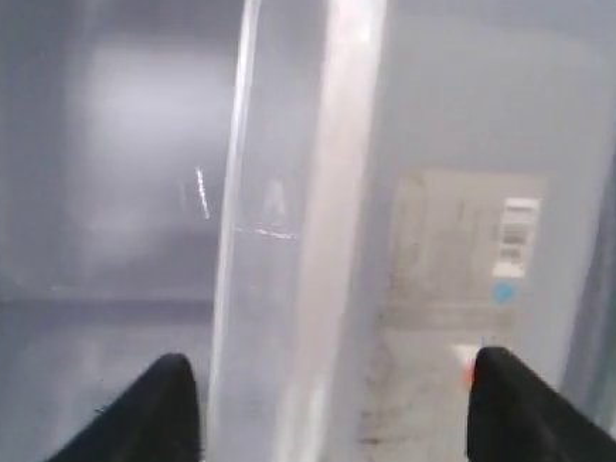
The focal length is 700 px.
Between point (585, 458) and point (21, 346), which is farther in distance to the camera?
point (21, 346)

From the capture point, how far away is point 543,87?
130 mm

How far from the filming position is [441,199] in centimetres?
12.8

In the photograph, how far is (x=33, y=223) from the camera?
0.374 metres

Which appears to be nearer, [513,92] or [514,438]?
[514,438]

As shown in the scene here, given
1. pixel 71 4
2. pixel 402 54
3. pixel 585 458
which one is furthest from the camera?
pixel 71 4

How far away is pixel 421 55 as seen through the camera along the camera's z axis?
12.2 centimetres

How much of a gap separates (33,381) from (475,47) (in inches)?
12.04

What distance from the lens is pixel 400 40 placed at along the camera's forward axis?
12.0 cm

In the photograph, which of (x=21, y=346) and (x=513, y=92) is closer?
(x=513, y=92)

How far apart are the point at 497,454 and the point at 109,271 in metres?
0.334

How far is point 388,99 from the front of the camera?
0.121 m

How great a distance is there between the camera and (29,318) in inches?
15.07

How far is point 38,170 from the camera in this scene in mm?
362

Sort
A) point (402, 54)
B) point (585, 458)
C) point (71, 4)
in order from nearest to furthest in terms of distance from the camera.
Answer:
point (585, 458) < point (402, 54) < point (71, 4)

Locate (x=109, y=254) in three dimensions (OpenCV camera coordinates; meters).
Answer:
(-0.110, 0.013, 0.392)

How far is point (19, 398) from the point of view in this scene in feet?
1.139

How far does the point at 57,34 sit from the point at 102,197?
0.086 meters

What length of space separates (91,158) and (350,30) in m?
0.277

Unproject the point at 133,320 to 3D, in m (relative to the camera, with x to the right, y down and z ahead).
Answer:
(-0.098, 0.051, 0.399)

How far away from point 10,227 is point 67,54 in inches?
3.79

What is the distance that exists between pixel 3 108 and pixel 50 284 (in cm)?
10.0

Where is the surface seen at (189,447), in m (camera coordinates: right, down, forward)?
(-0.018, 0.033, 0.107)
